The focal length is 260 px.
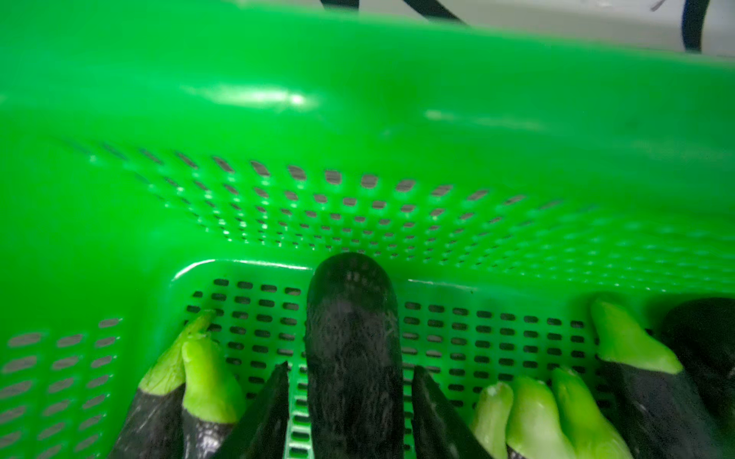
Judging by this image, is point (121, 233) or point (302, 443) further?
point (302, 443)

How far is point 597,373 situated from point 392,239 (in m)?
0.125

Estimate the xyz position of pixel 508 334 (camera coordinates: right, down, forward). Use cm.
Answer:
(7.4, 4.6, 12.3)

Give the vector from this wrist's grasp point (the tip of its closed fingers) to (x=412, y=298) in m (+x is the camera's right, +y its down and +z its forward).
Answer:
(0.028, -0.021, 0.028)

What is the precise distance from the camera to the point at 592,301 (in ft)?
0.407

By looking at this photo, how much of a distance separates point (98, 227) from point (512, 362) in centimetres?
17.2

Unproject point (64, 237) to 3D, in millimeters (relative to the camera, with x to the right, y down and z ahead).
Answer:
(-85, 2, 75)

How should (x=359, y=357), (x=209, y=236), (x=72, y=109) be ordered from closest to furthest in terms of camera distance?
(x=72, y=109)
(x=359, y=357)
(x=209, y=236)

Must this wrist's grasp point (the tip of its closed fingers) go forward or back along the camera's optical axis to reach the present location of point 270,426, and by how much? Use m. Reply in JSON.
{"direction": "back", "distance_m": 0.020}

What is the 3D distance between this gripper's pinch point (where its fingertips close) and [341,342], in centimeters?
2.0

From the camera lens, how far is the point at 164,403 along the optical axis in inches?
3.98

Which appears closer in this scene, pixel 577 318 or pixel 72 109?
pixel 72 109

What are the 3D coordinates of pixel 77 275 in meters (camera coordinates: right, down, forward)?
(-0.091, 0.014, 0.085)

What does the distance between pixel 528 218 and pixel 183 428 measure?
133 millimetres

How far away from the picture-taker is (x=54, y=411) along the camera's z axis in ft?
0.293

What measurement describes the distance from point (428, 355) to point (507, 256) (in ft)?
0.189

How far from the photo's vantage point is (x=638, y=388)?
0.332ft

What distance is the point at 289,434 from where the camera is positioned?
11.5cm

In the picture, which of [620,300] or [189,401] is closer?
[189,401]

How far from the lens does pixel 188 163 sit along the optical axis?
0.058 meters

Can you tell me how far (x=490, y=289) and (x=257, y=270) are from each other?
0.112 metres

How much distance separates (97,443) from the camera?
103 millimetres

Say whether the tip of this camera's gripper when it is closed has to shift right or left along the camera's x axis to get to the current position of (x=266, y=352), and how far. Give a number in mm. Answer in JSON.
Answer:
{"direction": "left", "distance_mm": 42}

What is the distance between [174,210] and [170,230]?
1.6 cm

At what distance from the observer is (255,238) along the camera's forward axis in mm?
106

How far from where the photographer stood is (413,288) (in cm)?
12.4

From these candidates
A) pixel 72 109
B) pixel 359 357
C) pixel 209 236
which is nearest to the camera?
pixel 72 109
